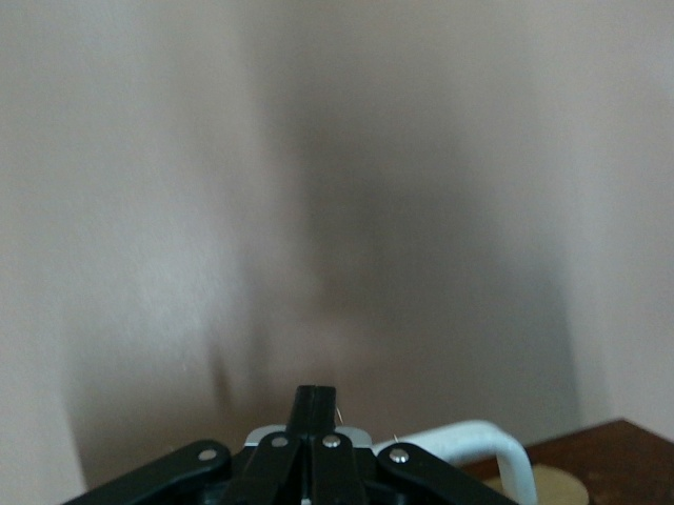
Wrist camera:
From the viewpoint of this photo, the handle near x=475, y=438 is 164 mm away.
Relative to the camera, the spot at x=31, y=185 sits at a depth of 249 mm.
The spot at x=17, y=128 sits 247 mm from the camera.
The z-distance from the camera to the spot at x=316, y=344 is 283 mm.
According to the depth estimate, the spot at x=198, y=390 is 271 mm from the camera.
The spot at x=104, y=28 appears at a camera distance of 252 mm.
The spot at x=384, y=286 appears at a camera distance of 289 mm.
